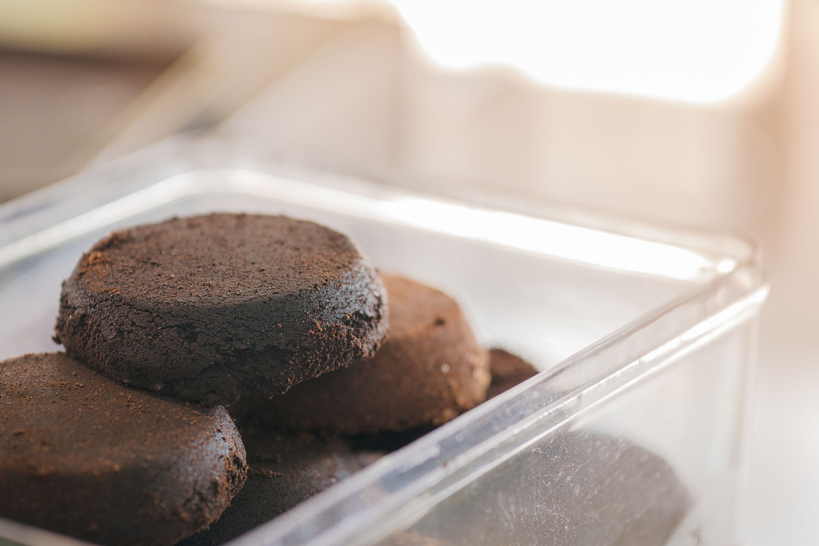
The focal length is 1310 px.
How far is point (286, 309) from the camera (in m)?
0.23
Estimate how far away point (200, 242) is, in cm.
25.7
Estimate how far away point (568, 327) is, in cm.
30.3
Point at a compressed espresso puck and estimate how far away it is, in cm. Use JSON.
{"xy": [222, 305], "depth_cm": 22.6}
